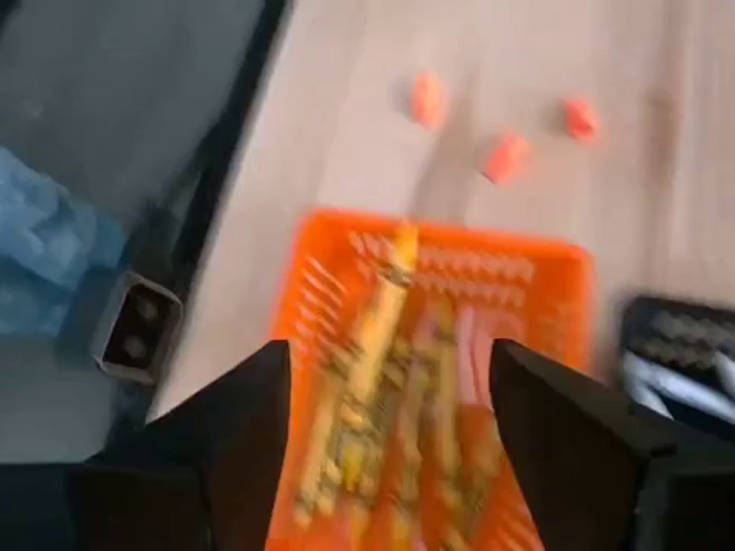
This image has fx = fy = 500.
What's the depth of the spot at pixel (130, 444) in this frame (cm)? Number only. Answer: 6.0
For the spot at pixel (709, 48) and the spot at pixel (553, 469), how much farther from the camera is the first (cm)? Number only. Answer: 18.1
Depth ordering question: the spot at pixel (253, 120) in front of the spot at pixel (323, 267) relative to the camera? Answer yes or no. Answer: No.
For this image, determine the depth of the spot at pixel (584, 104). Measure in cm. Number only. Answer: 25.6
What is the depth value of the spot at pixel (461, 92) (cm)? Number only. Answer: 27.6
